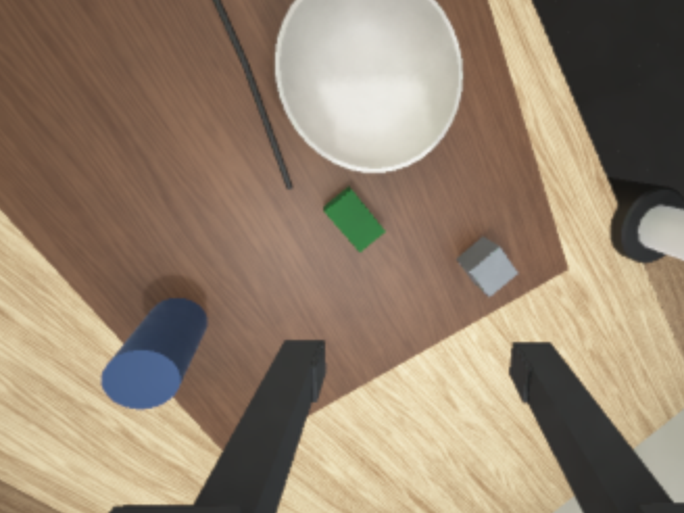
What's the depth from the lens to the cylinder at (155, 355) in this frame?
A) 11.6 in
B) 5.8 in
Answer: A)
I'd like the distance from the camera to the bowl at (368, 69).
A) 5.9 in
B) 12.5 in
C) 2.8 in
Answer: B)
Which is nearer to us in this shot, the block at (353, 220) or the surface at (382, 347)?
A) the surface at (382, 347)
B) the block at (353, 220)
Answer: B)
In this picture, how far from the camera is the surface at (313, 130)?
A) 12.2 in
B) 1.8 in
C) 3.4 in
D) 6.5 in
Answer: A)
